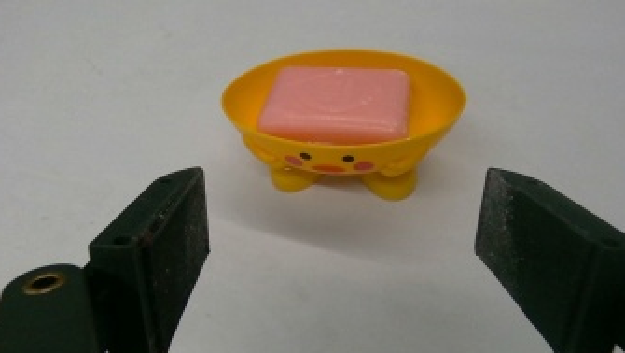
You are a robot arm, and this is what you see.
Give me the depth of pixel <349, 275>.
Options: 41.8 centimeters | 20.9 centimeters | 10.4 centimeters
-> 20.9 centimeters
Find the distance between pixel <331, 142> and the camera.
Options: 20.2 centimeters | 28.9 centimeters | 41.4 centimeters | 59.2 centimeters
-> 20.2 centimeters
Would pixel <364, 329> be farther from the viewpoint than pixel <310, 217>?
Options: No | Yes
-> No
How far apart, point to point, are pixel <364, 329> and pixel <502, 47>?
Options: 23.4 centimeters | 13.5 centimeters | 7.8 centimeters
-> 23.4 centimeters
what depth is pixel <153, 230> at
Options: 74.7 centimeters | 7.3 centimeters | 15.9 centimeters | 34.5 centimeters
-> 7.3 centimeters
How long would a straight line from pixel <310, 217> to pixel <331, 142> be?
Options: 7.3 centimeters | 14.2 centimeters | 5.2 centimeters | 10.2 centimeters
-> 5.2 centimeters
